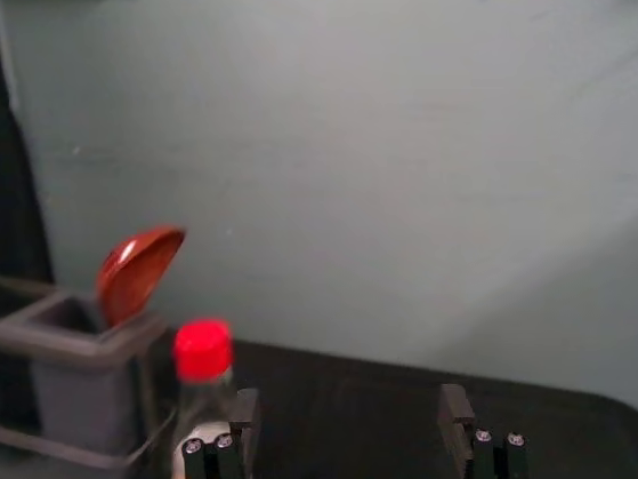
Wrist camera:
distance from camera to the spot at pixel (x=613, y=40) ... 64.4 centimetres
the spot at pixel (x=530, y=240) depth estimate ... 76.0 centimetres
the spot at pixel (x=155, y=140) camera depth ... 84.6 centimetres
sensor-to-spot at pixel (x=250, y=8) distance ... 73.4 centimetres
the spot at pixel (x=484, y=268) range from camera ... 79.1 centimetres
camera-to-spot at pixel (x=130, y=88) distance ... 82.5 centimetres
the spot at pixel (x=461, y=356) observed depth ... 85.8 centimetres
